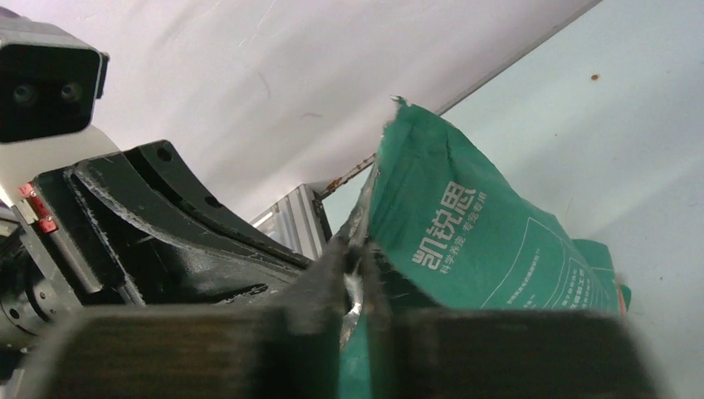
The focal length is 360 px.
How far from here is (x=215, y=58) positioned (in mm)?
465

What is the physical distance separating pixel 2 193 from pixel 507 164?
0.50m

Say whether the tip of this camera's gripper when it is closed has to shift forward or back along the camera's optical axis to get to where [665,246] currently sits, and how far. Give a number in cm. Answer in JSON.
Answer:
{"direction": "forward", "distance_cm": 22.0}

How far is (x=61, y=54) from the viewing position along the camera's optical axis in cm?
14.4

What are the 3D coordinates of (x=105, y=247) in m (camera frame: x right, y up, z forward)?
(-0.101, -0.019, 0.142)

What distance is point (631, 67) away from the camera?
452 millimetres

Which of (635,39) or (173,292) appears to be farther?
(635,39)

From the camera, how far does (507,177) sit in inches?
19.26

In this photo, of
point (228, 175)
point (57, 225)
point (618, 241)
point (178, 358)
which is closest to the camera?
point (178, 358)

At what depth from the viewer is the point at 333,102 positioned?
1.890 ft

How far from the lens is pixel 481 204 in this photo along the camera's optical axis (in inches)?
5.72

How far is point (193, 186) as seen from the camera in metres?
0.17

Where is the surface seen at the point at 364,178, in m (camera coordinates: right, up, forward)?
(0.017, 0.040, 0.631)

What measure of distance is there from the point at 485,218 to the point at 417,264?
1.45 inches

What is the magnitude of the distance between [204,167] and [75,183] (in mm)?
495

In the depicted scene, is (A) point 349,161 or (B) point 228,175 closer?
(B) point 228,175

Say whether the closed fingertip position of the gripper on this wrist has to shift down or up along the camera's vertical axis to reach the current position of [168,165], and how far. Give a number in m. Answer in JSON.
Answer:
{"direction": "up", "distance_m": 0.034}

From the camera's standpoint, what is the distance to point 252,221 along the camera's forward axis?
2.472 ft

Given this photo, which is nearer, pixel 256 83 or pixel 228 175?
pixel 256 83

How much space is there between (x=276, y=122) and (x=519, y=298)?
49.5 centimetres

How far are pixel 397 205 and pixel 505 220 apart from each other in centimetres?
5.3

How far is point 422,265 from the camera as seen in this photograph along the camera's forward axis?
0.14m

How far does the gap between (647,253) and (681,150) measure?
0.410ft

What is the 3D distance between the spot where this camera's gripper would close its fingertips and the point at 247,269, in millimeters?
46

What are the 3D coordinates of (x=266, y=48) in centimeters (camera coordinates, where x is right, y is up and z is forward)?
(-11.9, 20.3, 47.5)

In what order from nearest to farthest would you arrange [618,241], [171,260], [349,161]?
[171,260] → [618,241] → [349,161]

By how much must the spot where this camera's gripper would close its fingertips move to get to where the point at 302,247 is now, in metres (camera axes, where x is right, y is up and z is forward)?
(-0.094, -0.066, 0.498)
